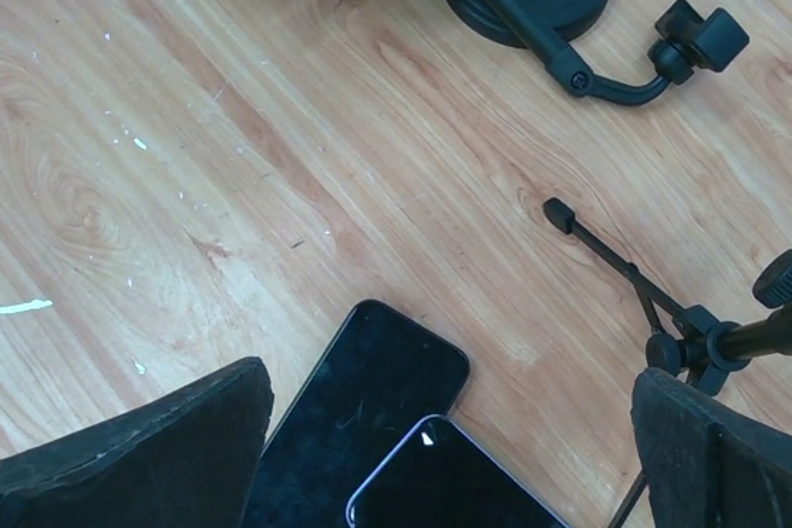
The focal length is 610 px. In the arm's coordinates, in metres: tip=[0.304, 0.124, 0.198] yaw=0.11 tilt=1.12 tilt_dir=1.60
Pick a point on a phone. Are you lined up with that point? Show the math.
Phone: at (442, 513)
Going straight down, the gripper lands at: (414, 415)
Gap right in the image ≈ 0.015 m
Gap up in the image ≈ -0.048 m
Image right, in the arm's axes = (cos(yaw), sin(yaw)) = (cos(0.11), sin(0.11)) = (0.994, 0.110)
Image up, in the arm's axes = (-sin(yaw), cos(yaw)) = (-0.110, 0.994)
Move = gap right × image right + gap up × image up = 0.015 × (0.994, 0.110) + (-0.048) × (-0.110, 0.994) = (0.020, -0.046) m
Goal = tip + move = (0.304, 0.124) + (0.020, -0.046) = (0.324, 0.078) m
Distance to move = √(0.020² + (-0.046)²) = 0.050 m
Lined up (within 0.02 m)? 0.050 ≥ 0.02, so no
